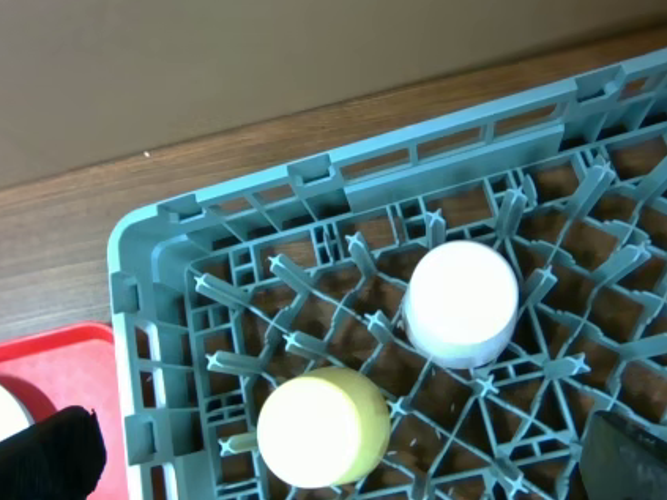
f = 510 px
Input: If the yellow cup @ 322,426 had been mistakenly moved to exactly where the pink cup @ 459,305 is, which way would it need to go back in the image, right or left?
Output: left
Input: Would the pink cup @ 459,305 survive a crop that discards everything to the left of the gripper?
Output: yes
